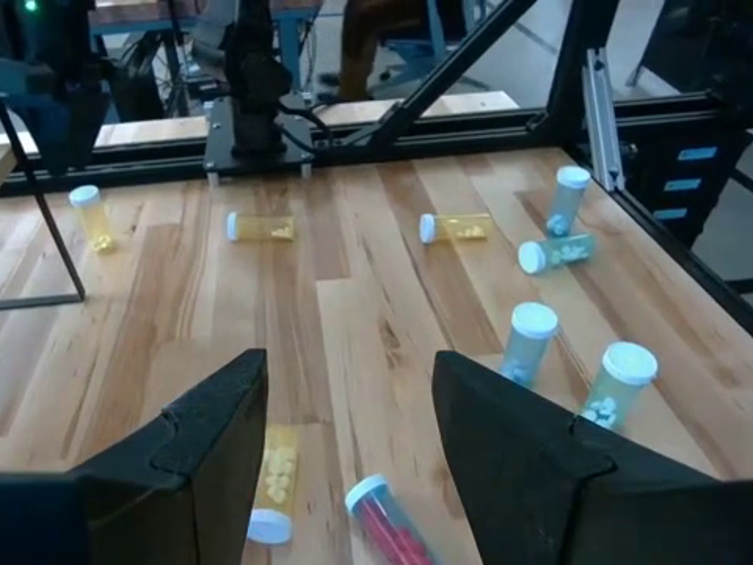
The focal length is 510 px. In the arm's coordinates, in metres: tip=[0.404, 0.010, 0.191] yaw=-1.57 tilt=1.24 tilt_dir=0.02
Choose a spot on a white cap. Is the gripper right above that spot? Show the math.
White cap: pixel (629, 360)
Going straight down, the gripper lands: below the image
Error right in the image ≈ 0.158 m
Error up in the image ≈ 0.122 m
Image right, in the arm's axes = (cos(yaw), sin(yaw)) = (cos(-1.57), sin(-1.57)) = (0.001, -1.000)
Image up, in the arm's axes = (-sin(yaw), cos(yaw)) = (1.000, 0.001)
Move = error right × image right + error up × image up = 0.158 × (0.001, -1.000) + 0.122 × (1.000, 0.001) = (0.122, -0.158) m
New position = tip + move = (0.404, 0.010) + (0.122, -0.158) = (0.526, -0.148) m
Length of the move = √(0.122² + (-0.158)²) = 0.200 m
Lined up (within 0.02 m)? 0.200 ≥ 0.02, so no
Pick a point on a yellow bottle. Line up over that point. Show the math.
Yellow bottle: pixel (85, 196)
Going straight down, the gripper lands: below the image
Error right in the image ≈ -0.229 m
Error up in the image ≈ 0.337 m
Image right, in the arm's axes = (cos(yaw), sin(yaw)) = (cos(-1.57), sin(-1.57)) = (0.001, -1.000)
Image up, in the arm's axes = (-sin(yaw), cos(yaw)) = (1.000, 0.001)
Move = error right × image right + error up × image up = -0.229 × (0.001, -1.000) + 0.337 × (1.000, 0.001) = (0.337, 0.229) m
New position = tip + move = (0.404, 0.010) + (0.337, 0.229) = (0.741, 0.239) m
Length of the move = √(0.337² + 0.229²) = 0.407 m
Lined up before the move (within 0.02 m)? 0.407 ≥ 0.02, so no
